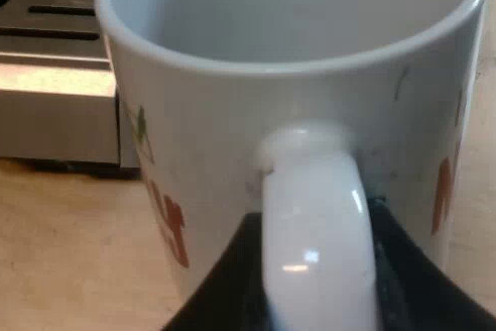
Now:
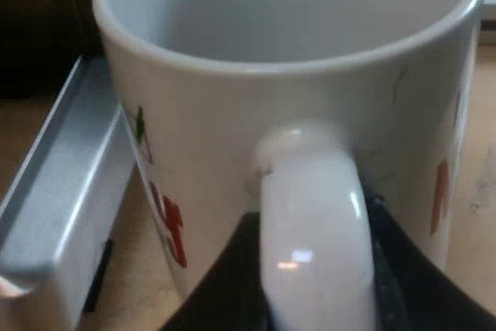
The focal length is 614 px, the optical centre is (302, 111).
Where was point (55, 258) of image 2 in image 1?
hidden
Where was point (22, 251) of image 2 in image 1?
hidden
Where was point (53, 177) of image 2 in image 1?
hidden
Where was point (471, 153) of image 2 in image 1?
hidden
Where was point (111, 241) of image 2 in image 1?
hidden
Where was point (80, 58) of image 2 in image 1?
out of view
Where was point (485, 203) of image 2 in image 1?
[485, 72]
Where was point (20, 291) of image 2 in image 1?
hidden
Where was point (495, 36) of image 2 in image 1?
out of view
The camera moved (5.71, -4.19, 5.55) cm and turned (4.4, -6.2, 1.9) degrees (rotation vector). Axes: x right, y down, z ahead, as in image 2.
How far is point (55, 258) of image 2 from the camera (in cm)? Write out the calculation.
Same point in image 1: hidden, so can't triangulate
Estimated depth ≈ 20.9 cm
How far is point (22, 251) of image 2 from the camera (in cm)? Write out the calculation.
Same point in image 1: hidden, so can't triangulate
Estimated depth ≈ 20.6 cm
